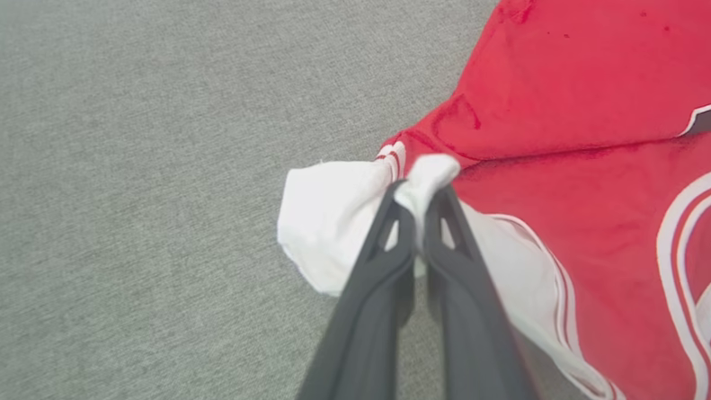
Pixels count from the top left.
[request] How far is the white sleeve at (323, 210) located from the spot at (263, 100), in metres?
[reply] 0.143 m
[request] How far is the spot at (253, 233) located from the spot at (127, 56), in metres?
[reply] 0.166 m
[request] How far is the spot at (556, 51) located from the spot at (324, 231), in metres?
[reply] 0.209 m
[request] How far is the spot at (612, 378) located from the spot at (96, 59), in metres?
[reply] 0.349 m
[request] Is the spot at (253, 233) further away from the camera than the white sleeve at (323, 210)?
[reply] Yep
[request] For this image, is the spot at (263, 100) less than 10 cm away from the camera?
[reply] Nope
